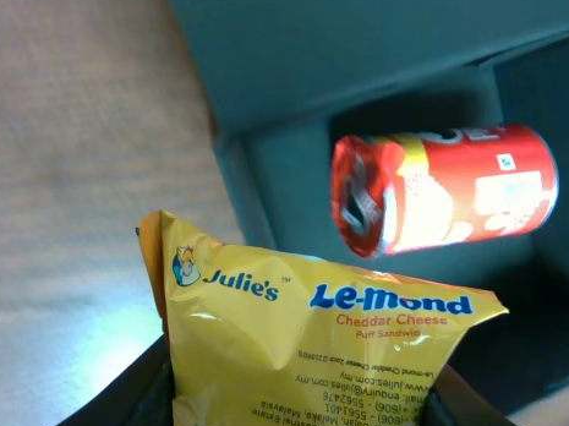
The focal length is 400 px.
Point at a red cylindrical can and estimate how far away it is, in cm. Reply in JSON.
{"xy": [433, 189], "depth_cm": 18.9}
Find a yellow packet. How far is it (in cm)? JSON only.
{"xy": [313, 340], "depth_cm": 7.1}
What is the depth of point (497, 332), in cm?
26.6
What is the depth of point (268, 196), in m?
0.243
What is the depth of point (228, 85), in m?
0.163
